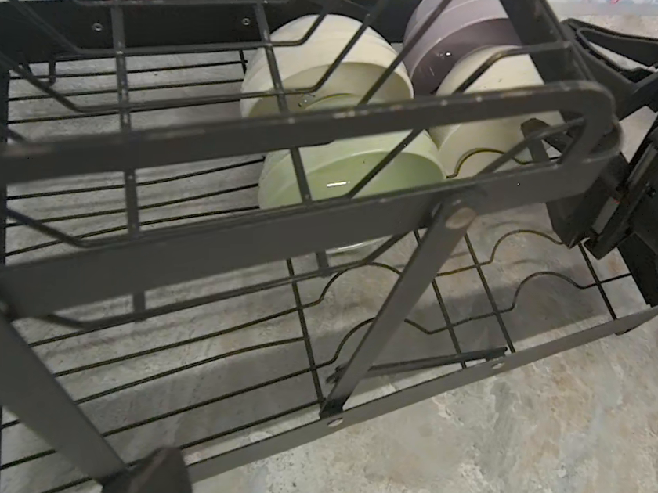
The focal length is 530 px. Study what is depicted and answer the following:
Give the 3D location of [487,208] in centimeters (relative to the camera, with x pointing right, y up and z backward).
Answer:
(4.0, 0.9, -12.7)

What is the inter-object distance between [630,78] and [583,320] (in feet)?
0.66

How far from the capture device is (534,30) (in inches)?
5.90

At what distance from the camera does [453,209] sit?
0.398 ft

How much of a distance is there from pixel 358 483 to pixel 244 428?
0.07 m

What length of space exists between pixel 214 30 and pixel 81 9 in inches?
3.18

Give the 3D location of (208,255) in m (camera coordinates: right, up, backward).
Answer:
(-0.023, -0.001, -0.116)

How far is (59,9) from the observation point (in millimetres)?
364

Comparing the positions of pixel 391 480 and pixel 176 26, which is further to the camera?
pixel 176 26

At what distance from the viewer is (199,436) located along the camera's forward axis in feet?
1.09

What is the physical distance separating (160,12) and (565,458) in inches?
15.36

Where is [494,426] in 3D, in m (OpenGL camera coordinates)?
(0.110, -0.108, -0.345)

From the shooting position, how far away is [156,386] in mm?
340

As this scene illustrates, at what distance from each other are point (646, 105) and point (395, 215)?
19.1 cm

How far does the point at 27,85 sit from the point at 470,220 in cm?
39.4

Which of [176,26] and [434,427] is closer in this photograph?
[434,427]

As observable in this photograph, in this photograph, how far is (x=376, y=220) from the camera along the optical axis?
0.12 m

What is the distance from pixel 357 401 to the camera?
0.34 m

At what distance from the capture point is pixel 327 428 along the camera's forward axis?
327 mm

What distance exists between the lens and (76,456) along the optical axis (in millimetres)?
210
